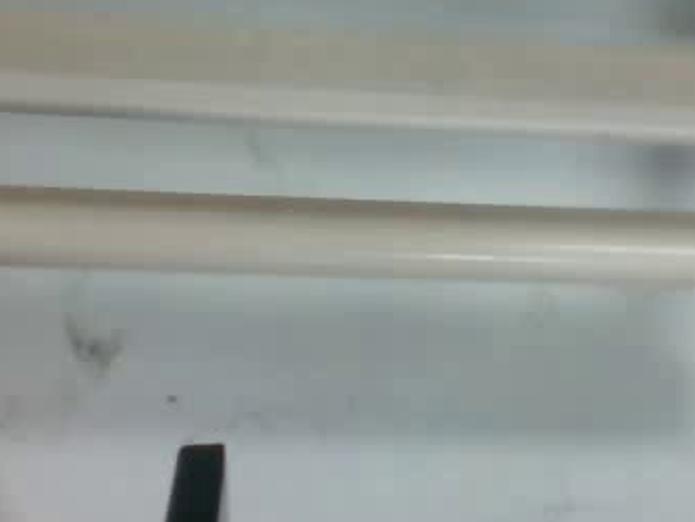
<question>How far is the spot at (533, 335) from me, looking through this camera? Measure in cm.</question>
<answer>Around 48.2 cm.</answer>
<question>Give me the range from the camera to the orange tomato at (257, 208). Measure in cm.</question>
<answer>I can't tell, because I don't see any orange tomato.</answer>
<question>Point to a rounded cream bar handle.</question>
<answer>(317, 233)</answer>
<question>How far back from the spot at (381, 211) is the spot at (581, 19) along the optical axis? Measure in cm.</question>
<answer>Around 16.0 cm.</answer>
